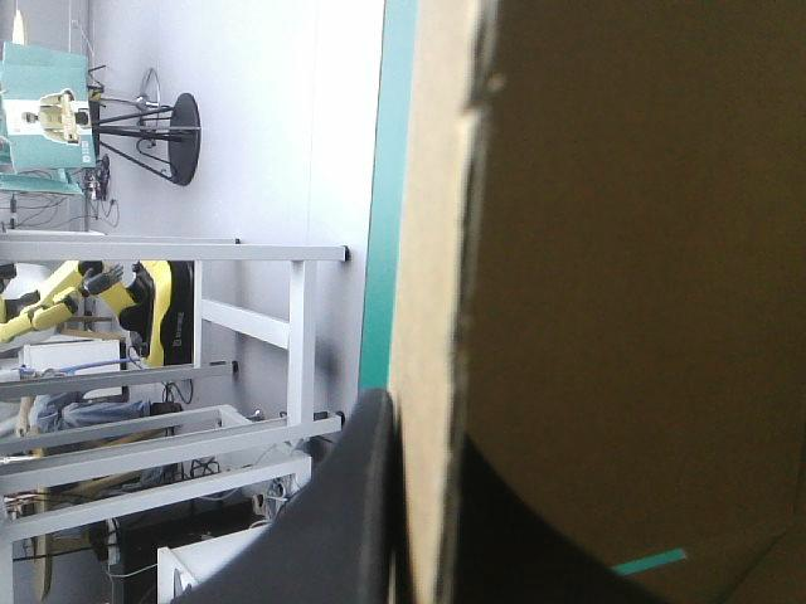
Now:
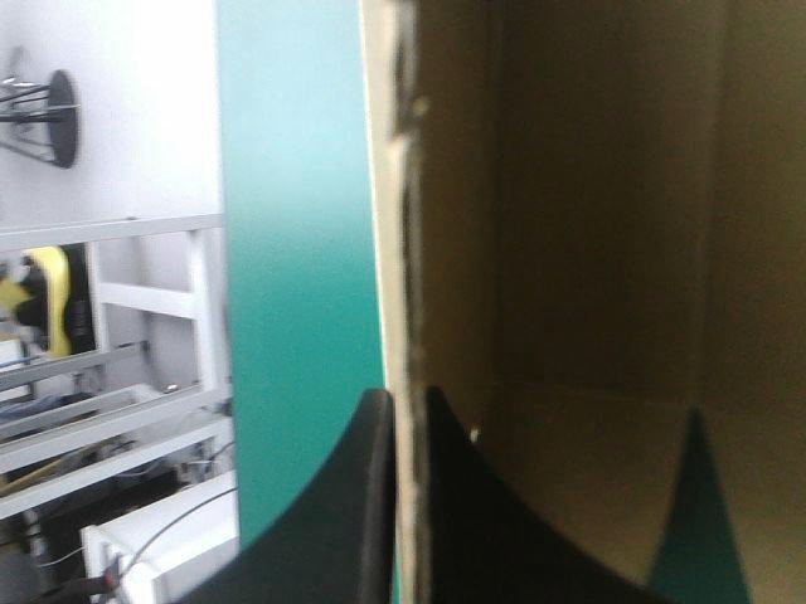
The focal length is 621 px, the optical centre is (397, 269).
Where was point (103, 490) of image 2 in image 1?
[181, 510]
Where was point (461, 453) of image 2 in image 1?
on the gripper
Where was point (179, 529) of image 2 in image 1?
hidden
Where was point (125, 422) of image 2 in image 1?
[210, 446]
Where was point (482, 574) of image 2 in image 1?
on the gripper
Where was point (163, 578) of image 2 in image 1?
out of view
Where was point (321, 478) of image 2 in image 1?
on the gripper
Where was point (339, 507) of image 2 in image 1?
on the gripper
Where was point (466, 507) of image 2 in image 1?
on the gripper
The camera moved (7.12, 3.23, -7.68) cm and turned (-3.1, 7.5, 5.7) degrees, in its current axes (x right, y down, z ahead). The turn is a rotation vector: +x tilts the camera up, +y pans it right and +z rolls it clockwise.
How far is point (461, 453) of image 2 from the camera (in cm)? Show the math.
In image 1: it moves with the camera, so can't triangulate
Estimated depth: about 9.1 cm
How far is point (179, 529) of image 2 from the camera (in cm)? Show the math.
In image 1: hidden, so can't triangulate
Estimated depth: about 148.7 cm
